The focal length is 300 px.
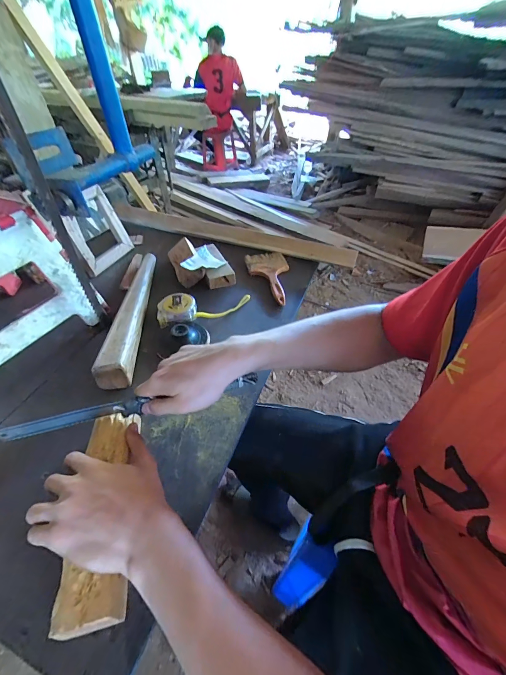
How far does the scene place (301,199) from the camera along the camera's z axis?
2.543 meters

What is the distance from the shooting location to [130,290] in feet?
1.853

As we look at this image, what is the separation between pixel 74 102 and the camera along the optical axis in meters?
1.134

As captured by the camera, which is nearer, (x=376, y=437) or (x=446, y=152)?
(x=376, y=437)

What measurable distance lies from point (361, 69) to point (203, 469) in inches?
107.79

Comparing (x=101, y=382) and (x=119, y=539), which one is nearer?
(x=119, y=539)

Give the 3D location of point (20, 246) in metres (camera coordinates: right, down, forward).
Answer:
(-0.341, -0.134, 0.446)

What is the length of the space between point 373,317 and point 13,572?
48.2cm

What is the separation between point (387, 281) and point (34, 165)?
1840 millimetres

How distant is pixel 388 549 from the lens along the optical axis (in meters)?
0.437

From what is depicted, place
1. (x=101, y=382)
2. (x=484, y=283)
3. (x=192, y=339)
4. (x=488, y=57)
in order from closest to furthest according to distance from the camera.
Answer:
(x=484, y=283), (x=101, y=382), (x=192, y=339), (x=488, y=57)

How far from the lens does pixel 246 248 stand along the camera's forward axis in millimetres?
754

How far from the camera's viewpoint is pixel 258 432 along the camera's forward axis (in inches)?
23.68

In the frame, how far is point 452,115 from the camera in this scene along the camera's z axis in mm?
1872

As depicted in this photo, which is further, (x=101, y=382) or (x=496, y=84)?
(x=496, y=84)

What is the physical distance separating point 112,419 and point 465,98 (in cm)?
253.2

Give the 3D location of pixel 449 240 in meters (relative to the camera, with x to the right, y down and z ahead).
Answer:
(0.968, -0.479, 1.501)

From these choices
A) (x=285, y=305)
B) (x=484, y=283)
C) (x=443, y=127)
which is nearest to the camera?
(x=484, y=283)

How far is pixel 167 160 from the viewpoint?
2.361m

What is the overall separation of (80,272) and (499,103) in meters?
2.385

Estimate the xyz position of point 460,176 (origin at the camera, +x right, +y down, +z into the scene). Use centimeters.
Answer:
(128.6, -99.9, 188.3)

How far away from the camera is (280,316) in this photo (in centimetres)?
58.6

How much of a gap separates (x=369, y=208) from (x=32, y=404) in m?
2.409
